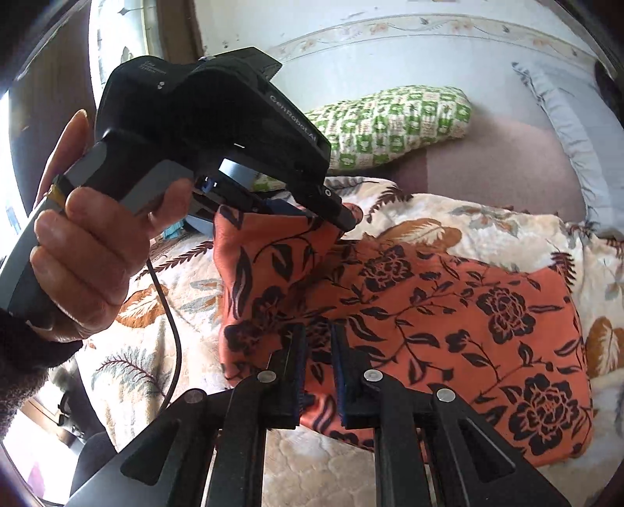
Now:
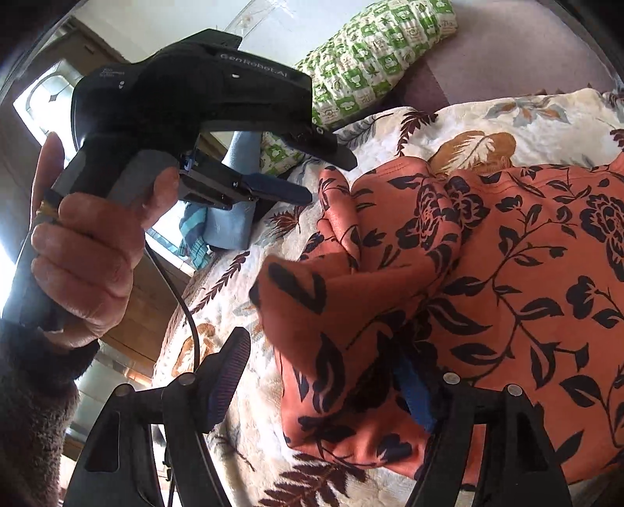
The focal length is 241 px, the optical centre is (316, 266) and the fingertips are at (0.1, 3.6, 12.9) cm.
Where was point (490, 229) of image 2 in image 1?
[408, 286]
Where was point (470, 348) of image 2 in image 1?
[368, 349]
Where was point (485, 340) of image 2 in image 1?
[379, 347]
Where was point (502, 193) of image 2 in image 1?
[428, 268]
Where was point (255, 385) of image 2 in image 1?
[197, 342]
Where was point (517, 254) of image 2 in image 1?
[420, 305]
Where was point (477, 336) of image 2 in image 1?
[375, 343]
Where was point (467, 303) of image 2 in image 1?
[373, 322]
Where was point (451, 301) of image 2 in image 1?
[363, 318]
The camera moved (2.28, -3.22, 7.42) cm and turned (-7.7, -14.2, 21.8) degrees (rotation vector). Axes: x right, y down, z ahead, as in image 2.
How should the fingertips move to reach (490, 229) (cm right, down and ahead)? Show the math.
Same point in image 1: (408, 286)
Lens distortion: too large to triangulate
Depth ≈ 14.8 cm
Right of the camera ≈ 13.4 cm
Down from the camera ≈ -2.9 cm
From the fingertips = (right, down, depth) − fingertips = (13.4, -2.9, 14.8) − (0.1, 3.6, 12.9) = (13.3, -6.5, 1.9) cm
Would closing now pinch that exact spot? no
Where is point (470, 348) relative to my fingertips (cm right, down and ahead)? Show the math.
Same point in image 1: (368, 349)
Lens distortion: too large to triangulate
Depth ≈ 11.3 cm
Right of the camera ≈ 8.9 cm
Down from the camera ≈ 4.8 cm
From the fingertips = (right, down, depth) − fingertips = (8.9, 4.8, 11.3) − (0.1, 3.6, 12.9) = (8.8, 1.2, -1.6) cm
Would closing now pinch that exact spot? no
